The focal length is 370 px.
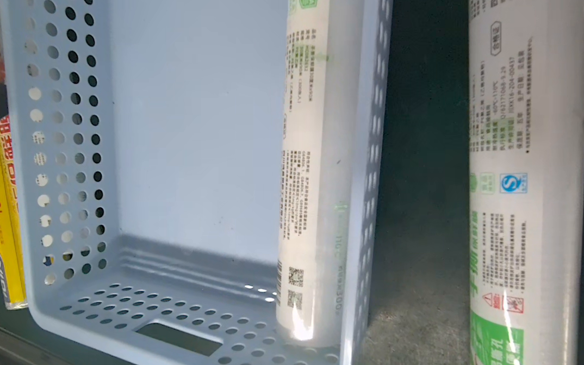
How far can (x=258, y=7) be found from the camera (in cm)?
27.0

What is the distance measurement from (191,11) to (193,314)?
214 mm

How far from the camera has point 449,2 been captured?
8.91 inches

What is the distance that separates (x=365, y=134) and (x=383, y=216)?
0.081 m

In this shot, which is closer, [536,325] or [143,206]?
[536,325]

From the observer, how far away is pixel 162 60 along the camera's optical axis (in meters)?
0.302

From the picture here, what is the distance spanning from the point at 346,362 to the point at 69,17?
308mm

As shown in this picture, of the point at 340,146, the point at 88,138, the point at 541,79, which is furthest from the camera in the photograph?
the point at 88,138

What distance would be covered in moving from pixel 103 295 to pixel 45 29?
0.191 meters

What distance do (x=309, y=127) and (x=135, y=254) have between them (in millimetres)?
209

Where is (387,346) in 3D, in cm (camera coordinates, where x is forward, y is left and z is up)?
(24.8, -6.7, -10.7)

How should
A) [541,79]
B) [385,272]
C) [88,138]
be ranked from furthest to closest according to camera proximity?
[88,138]
[385,272]
[541,79]

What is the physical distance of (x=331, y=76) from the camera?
0.204 m

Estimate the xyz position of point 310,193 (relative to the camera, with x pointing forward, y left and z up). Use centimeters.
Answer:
(21.1, -1.0, -0.7)

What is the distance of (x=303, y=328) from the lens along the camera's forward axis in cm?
21.7

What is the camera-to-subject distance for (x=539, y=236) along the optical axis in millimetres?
172

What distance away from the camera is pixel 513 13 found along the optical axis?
0.173 m

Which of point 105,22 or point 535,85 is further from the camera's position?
point 105,22

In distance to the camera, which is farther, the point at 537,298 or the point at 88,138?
the point at 88,138

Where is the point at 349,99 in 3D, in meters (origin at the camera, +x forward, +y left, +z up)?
(0.201, -0.030, 0.040)

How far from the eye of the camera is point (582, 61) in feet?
0.567

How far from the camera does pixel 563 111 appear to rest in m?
0.170

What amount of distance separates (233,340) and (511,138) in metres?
0.192
